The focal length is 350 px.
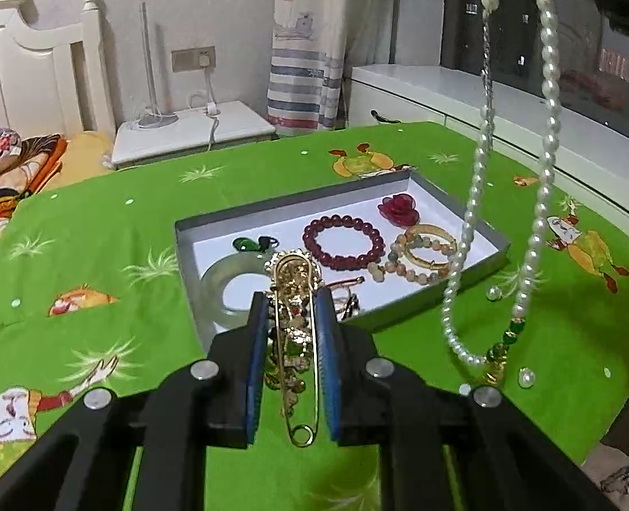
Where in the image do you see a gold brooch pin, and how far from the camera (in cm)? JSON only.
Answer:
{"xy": [294, 326], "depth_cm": 12.9}

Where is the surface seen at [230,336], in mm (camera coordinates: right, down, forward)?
(-24, 24, 98)

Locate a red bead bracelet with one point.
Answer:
(343,240)

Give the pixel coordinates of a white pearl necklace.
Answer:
(549, 141)

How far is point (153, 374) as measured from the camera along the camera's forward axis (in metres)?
0.231

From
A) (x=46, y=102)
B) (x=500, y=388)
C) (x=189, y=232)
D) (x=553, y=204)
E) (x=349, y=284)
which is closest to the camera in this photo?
(x=500, y=388)

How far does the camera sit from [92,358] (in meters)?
0.233

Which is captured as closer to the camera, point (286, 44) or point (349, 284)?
point (349, 284)

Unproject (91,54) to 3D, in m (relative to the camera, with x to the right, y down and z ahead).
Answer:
(-0.798, -0.701, 0.923)

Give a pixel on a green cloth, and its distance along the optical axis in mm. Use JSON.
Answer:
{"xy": [94, 240], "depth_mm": 347}

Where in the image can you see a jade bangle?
(226, 292)

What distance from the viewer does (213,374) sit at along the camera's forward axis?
0.079m

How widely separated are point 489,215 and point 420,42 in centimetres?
89.7

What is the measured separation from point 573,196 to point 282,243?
1.577 feet

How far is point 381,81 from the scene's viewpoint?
830mm

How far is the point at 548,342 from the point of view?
25.6 centimetres

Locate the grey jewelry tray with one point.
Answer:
[477,258]

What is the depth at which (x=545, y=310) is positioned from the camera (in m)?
0.285

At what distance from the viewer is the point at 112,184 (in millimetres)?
453

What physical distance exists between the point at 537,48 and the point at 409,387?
1185 mm

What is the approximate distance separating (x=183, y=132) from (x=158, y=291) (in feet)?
2.987

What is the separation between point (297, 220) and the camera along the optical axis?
1.257 feet

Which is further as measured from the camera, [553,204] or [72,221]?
[553,204]
